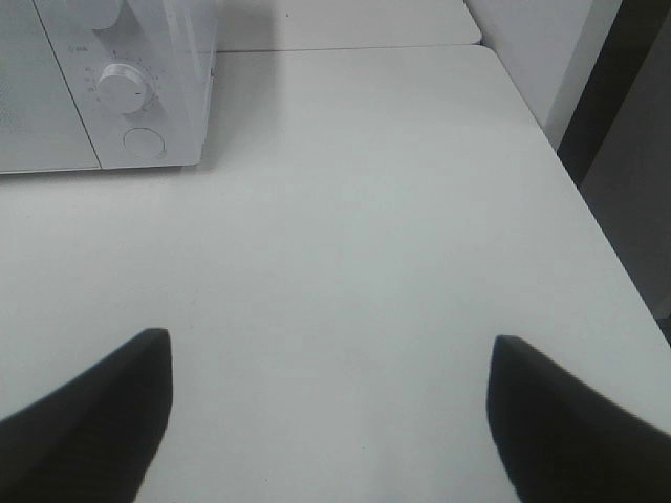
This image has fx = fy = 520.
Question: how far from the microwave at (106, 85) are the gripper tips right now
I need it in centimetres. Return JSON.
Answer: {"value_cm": 38.0}

